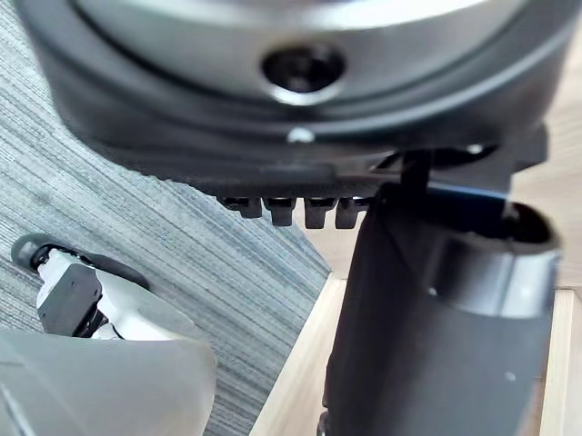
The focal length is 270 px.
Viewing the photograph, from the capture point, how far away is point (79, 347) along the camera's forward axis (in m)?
0.126

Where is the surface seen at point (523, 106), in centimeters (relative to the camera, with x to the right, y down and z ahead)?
(3.5, -2.0, 4.3)

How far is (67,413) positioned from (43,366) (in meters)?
0.022

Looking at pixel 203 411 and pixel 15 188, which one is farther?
pixel 15 188

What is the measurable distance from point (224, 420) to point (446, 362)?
2.111ft

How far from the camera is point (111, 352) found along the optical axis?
13.8 centimetres

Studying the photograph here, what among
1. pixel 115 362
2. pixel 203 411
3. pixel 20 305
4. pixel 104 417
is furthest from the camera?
pixel 20 305

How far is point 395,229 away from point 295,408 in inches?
25.46

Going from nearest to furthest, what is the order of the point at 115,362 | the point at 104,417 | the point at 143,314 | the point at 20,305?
the point at 104,417 < the point at 115,362 < the point at 143,314 < the point at 20,305

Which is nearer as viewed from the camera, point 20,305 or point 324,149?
point 324,149

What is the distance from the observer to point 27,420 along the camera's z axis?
0.079m

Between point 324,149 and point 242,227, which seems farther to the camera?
point 242,227

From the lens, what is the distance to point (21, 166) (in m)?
0.421

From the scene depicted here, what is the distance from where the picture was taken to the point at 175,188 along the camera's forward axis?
54.5 centimetres

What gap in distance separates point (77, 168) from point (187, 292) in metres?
0.285

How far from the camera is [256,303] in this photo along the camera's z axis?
61.4cm

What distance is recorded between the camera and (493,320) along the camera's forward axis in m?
0.043

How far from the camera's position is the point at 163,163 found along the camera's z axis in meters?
0.056

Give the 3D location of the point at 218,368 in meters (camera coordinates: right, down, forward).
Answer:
(-0.170, 0.274, 0.556)

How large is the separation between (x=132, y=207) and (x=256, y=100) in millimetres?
548

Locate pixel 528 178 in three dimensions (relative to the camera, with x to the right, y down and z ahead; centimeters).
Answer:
(21.4, -5.3, 25.6)

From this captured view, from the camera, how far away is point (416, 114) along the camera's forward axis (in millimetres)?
45

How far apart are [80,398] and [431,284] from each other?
0.432 ft
